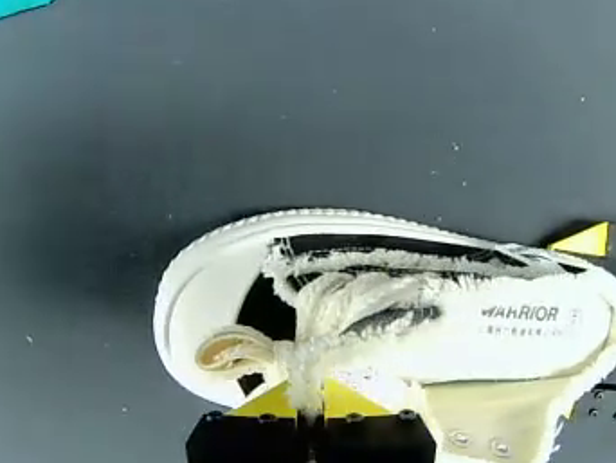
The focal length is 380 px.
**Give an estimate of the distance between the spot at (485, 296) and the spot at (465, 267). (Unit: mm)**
About 19 mm

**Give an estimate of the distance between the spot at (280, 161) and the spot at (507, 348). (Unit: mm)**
About 158 mm

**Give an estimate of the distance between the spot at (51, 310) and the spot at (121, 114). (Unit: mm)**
About 129 mm

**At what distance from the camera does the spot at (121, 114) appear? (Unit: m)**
About 0.193 m

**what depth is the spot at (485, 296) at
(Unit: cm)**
About 17.6 cm

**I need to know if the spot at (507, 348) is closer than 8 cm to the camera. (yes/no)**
No

